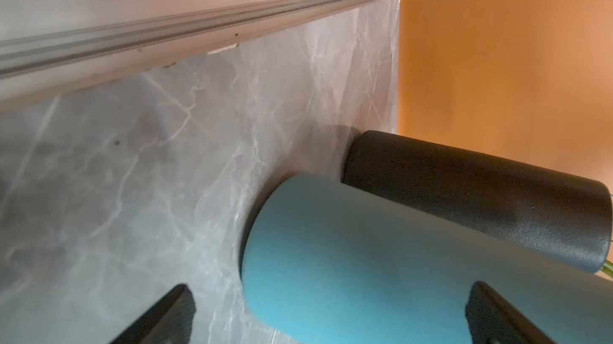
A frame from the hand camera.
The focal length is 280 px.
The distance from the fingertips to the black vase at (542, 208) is 20.6 cm.
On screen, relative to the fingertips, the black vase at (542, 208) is higher.
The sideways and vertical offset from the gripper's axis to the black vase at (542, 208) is 16.3 cm to the right and 5.8 cm down.
